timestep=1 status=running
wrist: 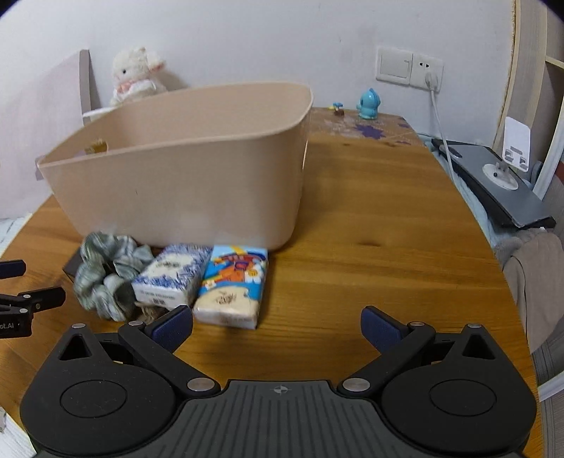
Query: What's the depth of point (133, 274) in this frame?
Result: Approx. 18.7 cm
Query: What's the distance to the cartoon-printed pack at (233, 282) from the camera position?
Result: Approx. 19.5 cm
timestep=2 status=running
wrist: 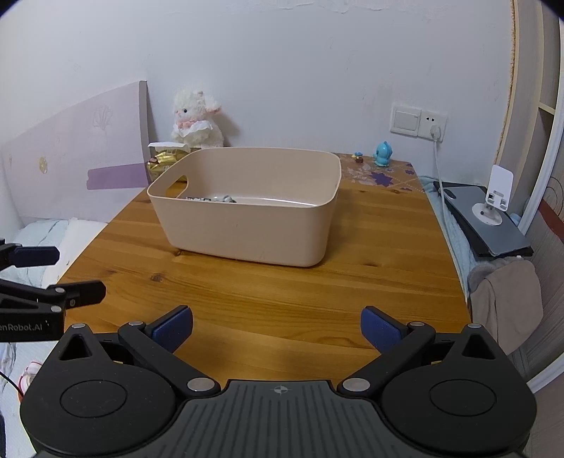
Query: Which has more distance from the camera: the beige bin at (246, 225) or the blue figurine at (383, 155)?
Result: The blue figurine
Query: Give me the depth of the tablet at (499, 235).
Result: Approx. 50.5 cm
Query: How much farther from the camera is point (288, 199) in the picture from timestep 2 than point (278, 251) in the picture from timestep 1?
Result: 28.8 cm
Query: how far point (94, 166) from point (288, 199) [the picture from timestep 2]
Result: Approx. 85.4 cm
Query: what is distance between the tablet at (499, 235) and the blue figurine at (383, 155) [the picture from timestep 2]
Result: Approx. 39.2 cm
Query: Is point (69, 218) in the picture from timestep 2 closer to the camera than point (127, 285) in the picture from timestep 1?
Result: Nope
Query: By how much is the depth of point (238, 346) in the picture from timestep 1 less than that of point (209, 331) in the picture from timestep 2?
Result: 14.4 cm
